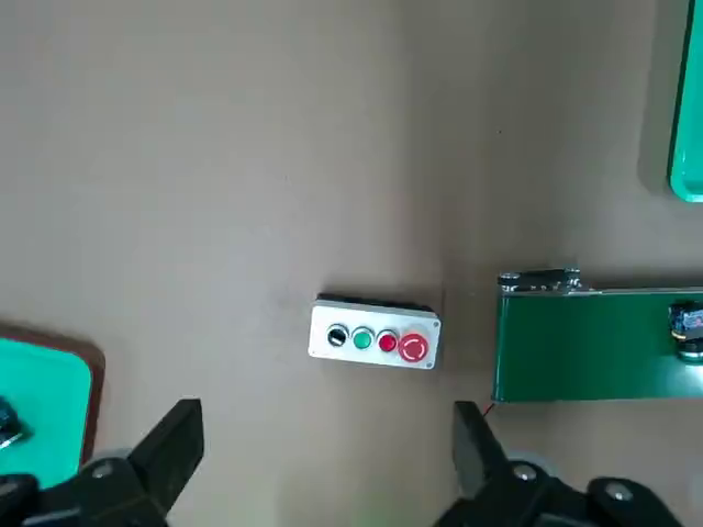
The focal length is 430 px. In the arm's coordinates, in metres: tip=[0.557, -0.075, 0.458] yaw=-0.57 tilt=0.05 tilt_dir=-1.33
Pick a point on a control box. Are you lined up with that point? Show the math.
Control box: pixel (355, 329)
Where the gripper would land: (341, 253)
Gap right in the picture ≈ 0.018 m
Gap up in the picture ≈ -0.093 m
Picture right, in the arm's axes = (cos(yaw), sin(yaw)) = (cos(-0.57), sin(-0.57)) = (0.842, -0.540)
Picture up, in the arm's axes = (-sin(yaw), cos(yaw)) = (0.540, 0.842)
Move = gap right · picture right + gap up · picture up = 0.018 · (0.842, -0.540) + (-0.093) · (0.540, 0.842) = (-0.035, -0.088) m
Target = tip + move = (0.557, -0.075) + (-0.035, -0.088) = (0.522, -0.163) m
Length of the move = √((-0.035)² + (-0.088)²) = 0.095 m
Lined up (within 0.02 m)? 0.095 ≥ 0.02, so no
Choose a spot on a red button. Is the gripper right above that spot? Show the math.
Red button: pixel (413, 346)
Where the gripper would land: (341, 253)
Gap right in the picture ≈ 0.092 m
Gap up in the picture ≈ -0.111 m
Picture right, in the arm's axes = (cos(yaw), sin(yaw)) = (cos(-0.57), sin(-0.57)) = (0.842, -0.540)
Picture up, in the arm's axes = (-sin(yaw), cos(yaw)) = (0.540, 0.842)
Move = gap right · picture right + gap up · picture up = 0.092 · (0.842, -0.540) + (-0.111) · (0.540, 0.842) = (0.018, -0.143) m
Target = tip + move = (0.557, -0.075) + (0.018, -0.143) = (0.575, -0.218) m
Length of the move = √(0.018² + (-0.143)²) = 0.144 m
Lined up (within 0.02 m)? 0.144 ≥ 0.02, so no
